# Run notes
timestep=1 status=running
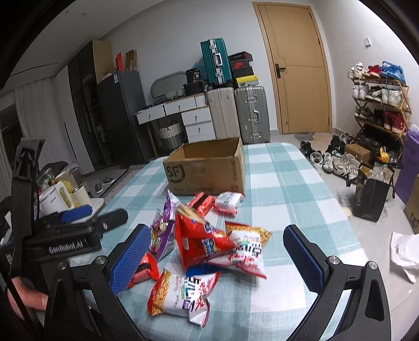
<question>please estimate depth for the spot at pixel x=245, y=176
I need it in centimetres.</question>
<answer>51.5 cm</answer>
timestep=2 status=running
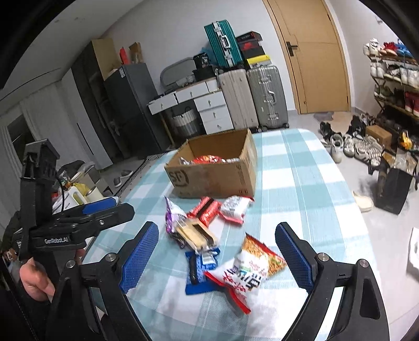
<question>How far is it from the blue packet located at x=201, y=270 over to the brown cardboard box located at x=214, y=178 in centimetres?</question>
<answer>20.9 cm</answer>
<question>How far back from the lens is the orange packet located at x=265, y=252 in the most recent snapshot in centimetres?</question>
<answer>22.3 cm</answer>
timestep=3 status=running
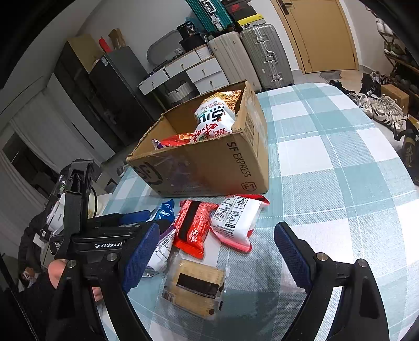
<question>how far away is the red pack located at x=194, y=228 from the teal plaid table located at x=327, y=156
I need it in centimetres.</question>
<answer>22.5 cm</answer>
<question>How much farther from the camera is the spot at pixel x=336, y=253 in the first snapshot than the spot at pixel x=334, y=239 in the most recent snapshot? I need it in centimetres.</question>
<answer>7.5 cm</answer>
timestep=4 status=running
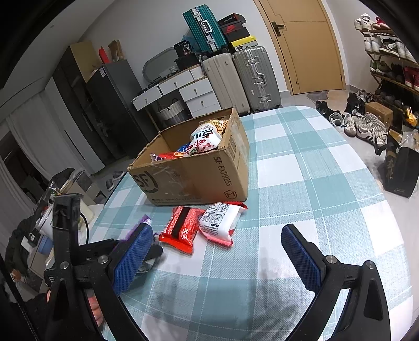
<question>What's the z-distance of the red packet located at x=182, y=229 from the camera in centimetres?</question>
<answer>23.9 cm</answer>
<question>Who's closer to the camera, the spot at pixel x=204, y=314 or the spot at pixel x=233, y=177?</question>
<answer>the spot at pixel x=204, y=314</answer>
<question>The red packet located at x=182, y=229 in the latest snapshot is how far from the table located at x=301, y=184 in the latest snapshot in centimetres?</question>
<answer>21.3 cm</answer>
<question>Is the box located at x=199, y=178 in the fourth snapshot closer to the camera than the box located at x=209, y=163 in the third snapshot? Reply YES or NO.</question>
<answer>NO</answer>
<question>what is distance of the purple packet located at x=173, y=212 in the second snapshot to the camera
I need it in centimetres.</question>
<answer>32.3 cm</answer>
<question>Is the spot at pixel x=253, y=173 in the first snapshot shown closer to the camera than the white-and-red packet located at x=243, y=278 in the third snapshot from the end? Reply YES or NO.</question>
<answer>NO</answer>
